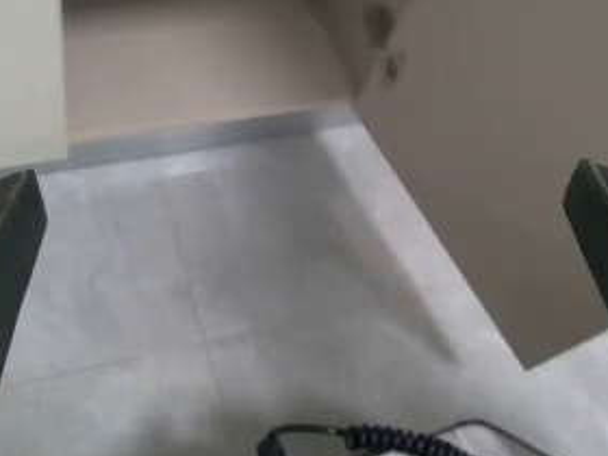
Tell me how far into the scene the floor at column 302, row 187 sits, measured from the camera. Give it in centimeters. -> 97.0 cm
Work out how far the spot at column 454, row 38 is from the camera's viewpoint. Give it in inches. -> 28.2 in
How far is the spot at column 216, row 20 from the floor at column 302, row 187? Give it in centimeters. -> 24.9 cm
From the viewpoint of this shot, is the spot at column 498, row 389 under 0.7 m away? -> nope
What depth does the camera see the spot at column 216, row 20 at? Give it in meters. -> 0.873 m
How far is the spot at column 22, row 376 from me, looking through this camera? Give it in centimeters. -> 77.2 cm
